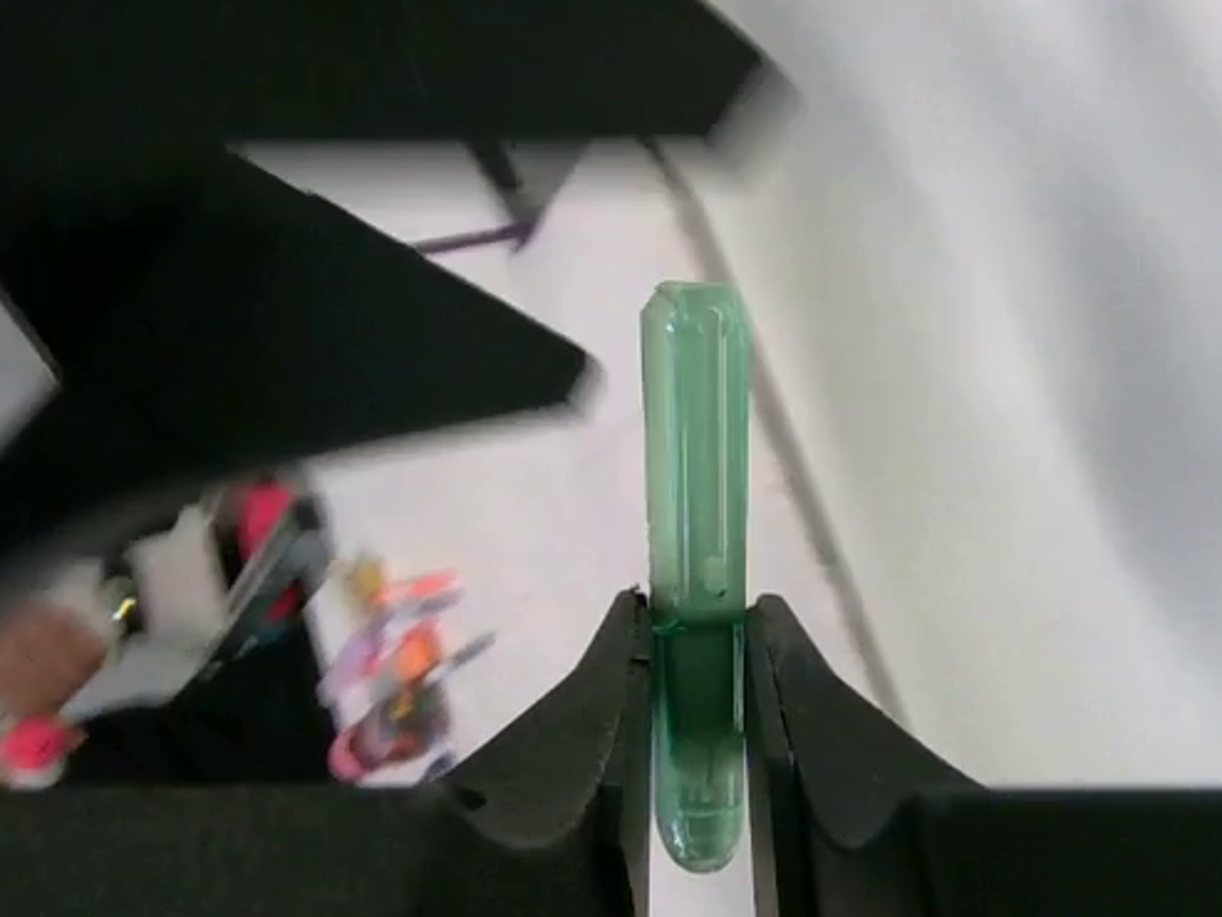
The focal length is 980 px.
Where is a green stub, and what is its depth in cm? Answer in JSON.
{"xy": [697, 449], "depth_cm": 13.2}
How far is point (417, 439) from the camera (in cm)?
17.7
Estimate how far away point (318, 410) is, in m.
0.170
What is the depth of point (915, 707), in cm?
36.3
